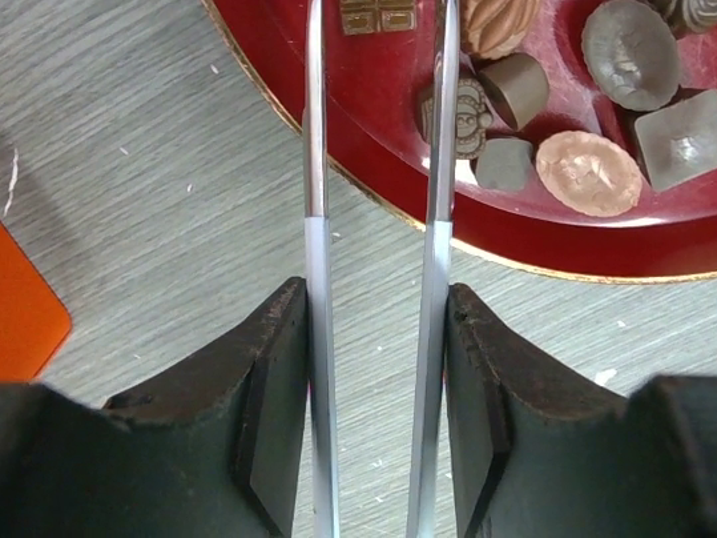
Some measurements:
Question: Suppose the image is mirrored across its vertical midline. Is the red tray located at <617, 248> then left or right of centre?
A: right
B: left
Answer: B

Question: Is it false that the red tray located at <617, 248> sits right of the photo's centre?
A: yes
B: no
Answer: B

